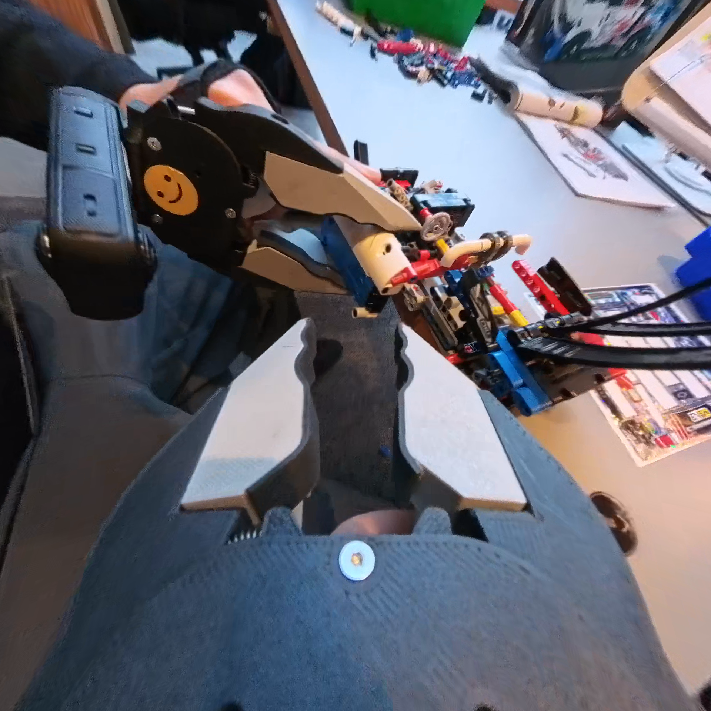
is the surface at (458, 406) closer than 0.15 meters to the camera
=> yep
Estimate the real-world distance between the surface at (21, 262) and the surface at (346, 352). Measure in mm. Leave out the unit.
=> 796
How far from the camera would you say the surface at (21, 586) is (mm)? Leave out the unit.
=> 169
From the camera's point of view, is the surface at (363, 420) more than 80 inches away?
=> nope
